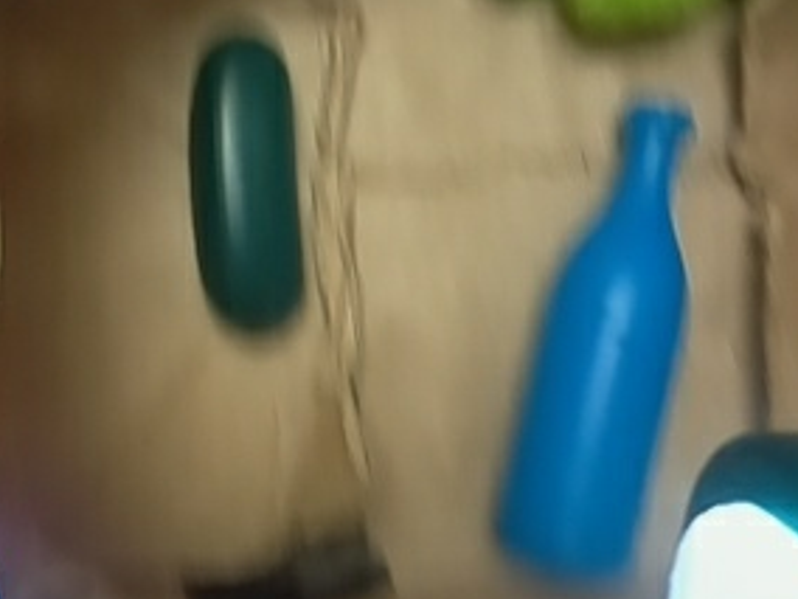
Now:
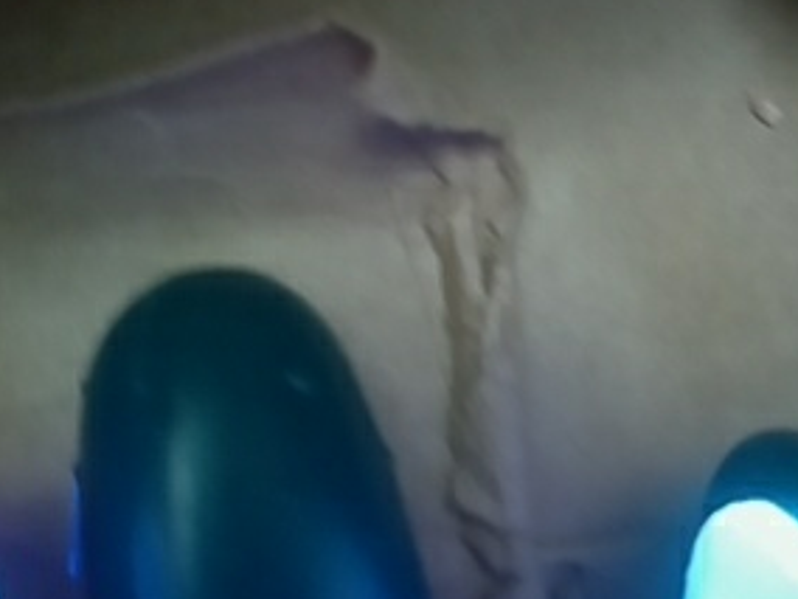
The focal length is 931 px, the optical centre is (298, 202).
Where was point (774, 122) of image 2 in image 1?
[468, 28]
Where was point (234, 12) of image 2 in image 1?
out of view
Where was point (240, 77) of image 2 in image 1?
out of view
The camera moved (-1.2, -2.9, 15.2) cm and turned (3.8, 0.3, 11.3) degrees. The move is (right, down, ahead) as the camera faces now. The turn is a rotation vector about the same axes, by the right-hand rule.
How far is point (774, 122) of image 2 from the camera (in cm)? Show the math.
In image 1: (468, 28)
Lens distortion: too large to triangulate
Depth ≈ 9.0 cm
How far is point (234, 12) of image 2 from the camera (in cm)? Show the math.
In image 1: out of view, so can't triangulate
Depth ≈ 9.2 cm
